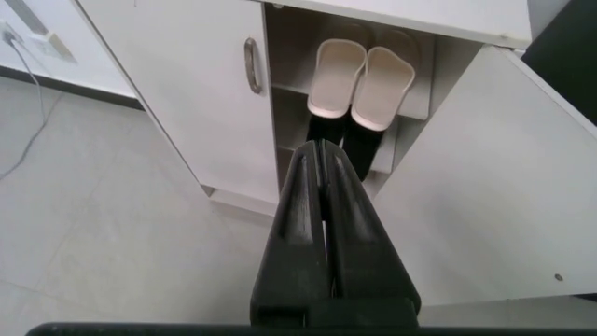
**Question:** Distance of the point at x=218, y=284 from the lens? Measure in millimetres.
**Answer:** 960 mm

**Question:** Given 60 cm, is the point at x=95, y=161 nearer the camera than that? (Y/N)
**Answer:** N

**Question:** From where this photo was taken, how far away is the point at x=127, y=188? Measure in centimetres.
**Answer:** 111.1 cm

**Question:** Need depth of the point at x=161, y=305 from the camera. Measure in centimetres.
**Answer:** 94.6 cm

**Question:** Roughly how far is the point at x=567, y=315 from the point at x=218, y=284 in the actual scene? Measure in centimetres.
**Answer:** 106.3 cm

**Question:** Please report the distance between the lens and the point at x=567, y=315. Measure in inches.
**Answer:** 35.6 in

